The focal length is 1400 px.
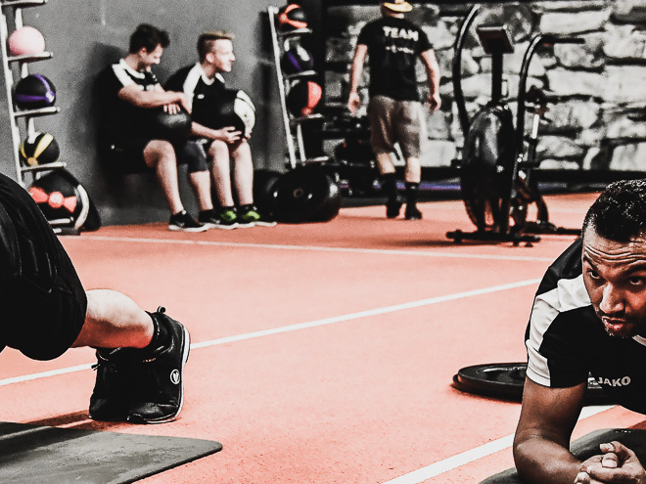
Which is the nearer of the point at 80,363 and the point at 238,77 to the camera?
the point at 80,363

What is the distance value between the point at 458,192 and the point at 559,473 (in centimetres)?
1193

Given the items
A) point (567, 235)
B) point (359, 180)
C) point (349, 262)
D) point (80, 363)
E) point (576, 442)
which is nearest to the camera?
point (576, 442)

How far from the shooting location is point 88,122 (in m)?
9.65

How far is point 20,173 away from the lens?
8946mm

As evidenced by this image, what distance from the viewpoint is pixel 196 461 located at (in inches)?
121

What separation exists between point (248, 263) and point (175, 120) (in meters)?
2.46

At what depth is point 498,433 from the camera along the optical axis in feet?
11.2

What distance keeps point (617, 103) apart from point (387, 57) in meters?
5.00

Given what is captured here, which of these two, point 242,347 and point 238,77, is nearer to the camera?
point 242,347

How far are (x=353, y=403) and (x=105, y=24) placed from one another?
21.3 ft

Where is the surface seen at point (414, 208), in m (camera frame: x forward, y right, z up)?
(10.75, 0.70, 0.25)

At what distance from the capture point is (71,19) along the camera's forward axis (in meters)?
9.42

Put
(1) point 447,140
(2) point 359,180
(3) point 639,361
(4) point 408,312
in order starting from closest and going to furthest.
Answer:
(3) point 639,361 → (4) point 408,312 → (2) point 359,180 → (1) point 447,140

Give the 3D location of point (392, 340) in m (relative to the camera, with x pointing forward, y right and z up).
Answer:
(4.85, 0.24, -0.34)

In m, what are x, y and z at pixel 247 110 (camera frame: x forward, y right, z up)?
(9.96, -0.54, 0.94)

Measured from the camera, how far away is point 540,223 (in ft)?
29.5

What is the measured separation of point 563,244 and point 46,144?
10.7ft

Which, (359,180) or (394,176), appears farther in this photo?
(359,180)

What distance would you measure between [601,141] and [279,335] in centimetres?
1053

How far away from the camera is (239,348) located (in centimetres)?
465

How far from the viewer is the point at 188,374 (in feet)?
13.7

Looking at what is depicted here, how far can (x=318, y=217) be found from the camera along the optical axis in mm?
10317
